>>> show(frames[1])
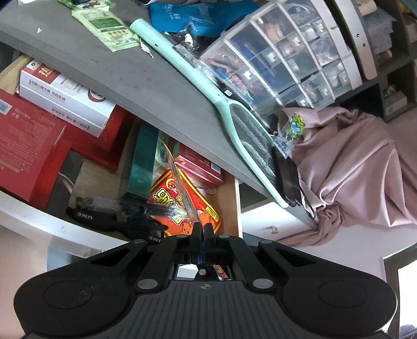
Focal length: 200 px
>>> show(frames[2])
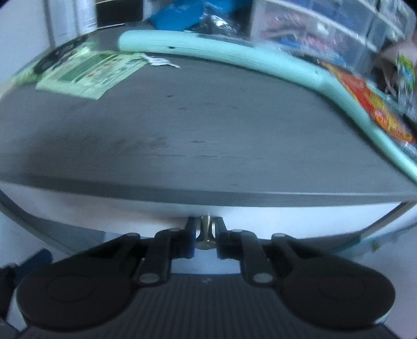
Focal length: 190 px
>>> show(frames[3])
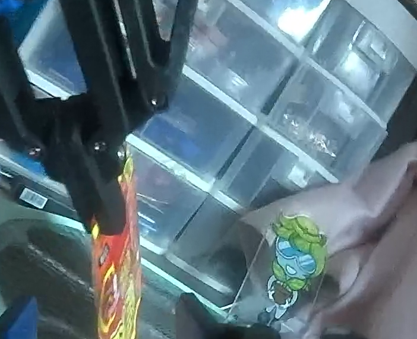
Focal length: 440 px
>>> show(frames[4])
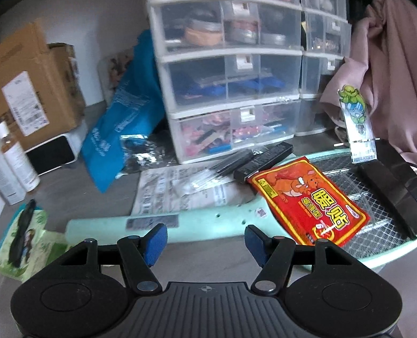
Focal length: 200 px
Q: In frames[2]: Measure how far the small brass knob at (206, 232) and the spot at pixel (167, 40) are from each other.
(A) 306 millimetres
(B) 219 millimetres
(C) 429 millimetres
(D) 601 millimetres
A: (B)
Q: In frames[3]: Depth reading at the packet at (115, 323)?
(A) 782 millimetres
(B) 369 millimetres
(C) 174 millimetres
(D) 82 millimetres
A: (C)
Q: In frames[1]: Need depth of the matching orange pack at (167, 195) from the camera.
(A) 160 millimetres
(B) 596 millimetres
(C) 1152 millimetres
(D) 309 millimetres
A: (D)
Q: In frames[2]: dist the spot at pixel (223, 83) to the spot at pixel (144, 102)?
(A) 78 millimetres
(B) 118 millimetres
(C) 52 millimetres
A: (A)
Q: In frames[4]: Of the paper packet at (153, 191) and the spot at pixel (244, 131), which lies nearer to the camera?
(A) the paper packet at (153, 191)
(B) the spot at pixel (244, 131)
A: (A)
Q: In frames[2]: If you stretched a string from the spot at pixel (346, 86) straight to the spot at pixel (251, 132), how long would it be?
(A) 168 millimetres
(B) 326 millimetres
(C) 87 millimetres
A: (A)
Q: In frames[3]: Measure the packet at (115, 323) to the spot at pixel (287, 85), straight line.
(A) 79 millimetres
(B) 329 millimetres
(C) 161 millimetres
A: (B)
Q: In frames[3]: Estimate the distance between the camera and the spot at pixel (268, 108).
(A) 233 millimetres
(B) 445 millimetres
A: (B)
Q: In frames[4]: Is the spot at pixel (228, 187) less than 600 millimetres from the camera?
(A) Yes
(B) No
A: (A)
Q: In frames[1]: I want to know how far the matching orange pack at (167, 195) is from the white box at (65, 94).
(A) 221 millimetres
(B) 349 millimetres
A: (A)
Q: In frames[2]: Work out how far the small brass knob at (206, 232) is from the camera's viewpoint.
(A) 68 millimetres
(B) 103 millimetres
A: (B)
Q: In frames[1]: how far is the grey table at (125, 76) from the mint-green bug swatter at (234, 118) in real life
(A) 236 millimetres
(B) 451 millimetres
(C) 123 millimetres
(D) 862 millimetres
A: (A)
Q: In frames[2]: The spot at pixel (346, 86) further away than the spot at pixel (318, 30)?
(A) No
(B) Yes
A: (A)
